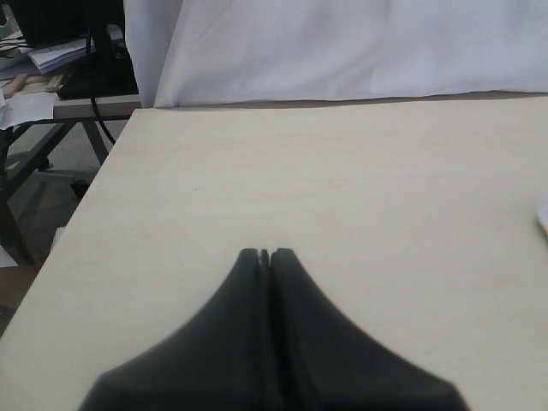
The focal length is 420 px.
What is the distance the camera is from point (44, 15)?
0.852 metres

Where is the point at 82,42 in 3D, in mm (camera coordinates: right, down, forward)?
(-388, -295, 870)

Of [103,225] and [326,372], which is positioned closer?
[326,372]

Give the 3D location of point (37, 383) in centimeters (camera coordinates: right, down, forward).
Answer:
(-16.5, 13.8, 29.8)

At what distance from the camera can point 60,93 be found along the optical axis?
30.55 inches

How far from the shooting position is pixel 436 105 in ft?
1.996

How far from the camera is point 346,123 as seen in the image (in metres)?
0.590

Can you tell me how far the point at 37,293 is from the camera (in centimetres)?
37.4

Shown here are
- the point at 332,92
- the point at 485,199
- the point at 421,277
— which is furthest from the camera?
the point at 332,92

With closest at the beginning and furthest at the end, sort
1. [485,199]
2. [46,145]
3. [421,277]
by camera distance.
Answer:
[421,277]
[485,199]
[46,145]

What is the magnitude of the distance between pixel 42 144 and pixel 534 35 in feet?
4.518

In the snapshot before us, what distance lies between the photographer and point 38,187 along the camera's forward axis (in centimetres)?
183.4

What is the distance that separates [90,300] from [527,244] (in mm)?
375

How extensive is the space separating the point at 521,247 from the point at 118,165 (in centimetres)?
45.5

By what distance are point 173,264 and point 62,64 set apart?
0.641m

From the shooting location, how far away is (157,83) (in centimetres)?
67.5

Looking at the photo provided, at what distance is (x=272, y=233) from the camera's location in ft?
1.349

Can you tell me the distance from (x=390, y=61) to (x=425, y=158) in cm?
18.5

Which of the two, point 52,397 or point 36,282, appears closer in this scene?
point 52,397

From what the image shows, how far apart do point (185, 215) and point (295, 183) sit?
0.127m

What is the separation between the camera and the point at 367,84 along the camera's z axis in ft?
2.052

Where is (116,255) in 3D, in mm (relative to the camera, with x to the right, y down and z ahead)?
(-149, 66, 405)

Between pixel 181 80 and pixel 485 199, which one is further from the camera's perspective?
pixel 181 80
